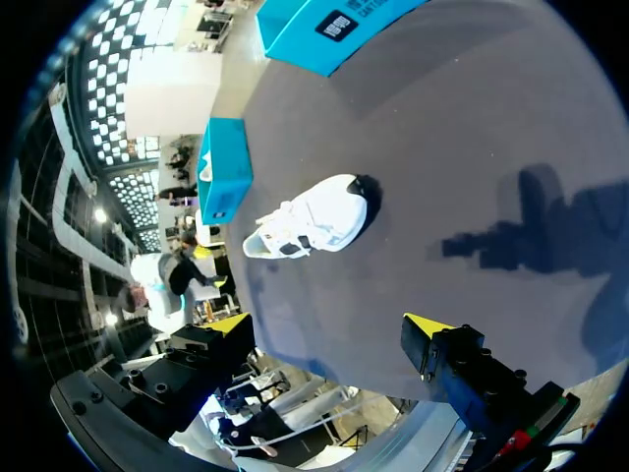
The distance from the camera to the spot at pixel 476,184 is 0.19 m.
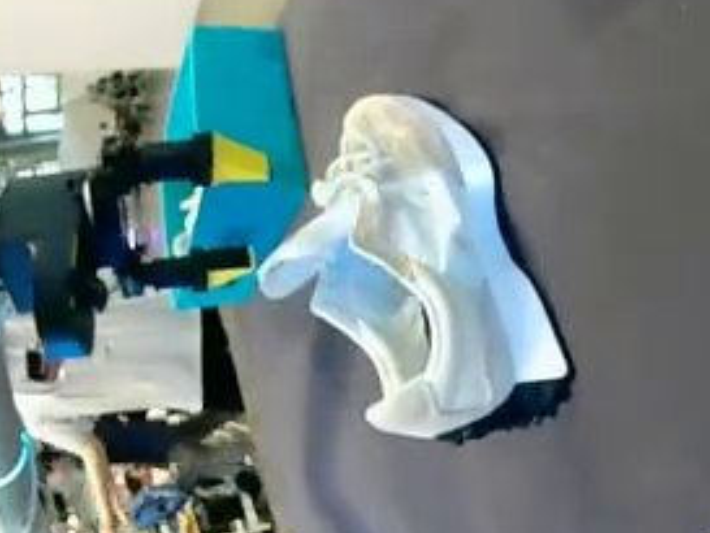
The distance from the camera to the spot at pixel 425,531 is 0.50 m.
